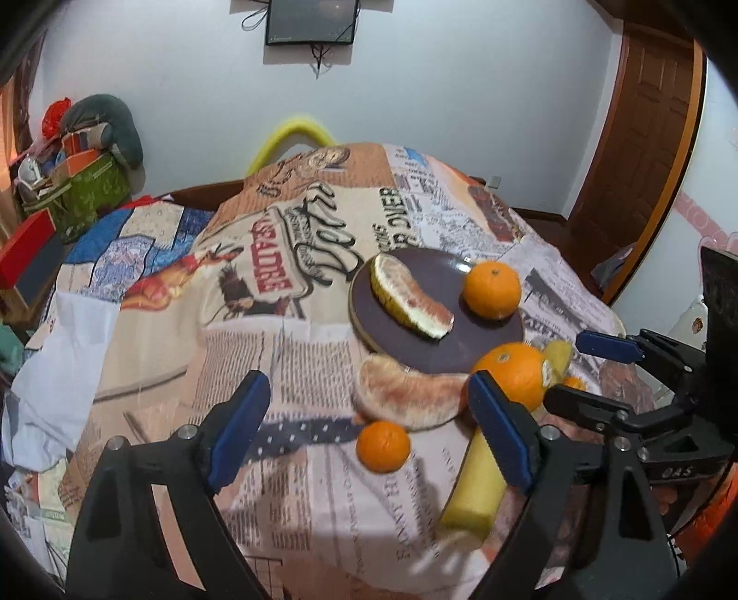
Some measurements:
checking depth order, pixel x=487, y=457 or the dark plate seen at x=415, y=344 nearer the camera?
Pixel x=487, y=457.
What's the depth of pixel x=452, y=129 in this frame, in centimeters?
Roughly 136.9 centimeters.
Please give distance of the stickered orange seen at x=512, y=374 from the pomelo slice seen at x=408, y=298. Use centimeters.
Roughly 13.6 centimeters.
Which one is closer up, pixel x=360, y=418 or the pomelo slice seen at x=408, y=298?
Pixel x=360, y=418.
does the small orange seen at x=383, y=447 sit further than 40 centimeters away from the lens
No.
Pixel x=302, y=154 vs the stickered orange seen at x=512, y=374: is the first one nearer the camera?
No.
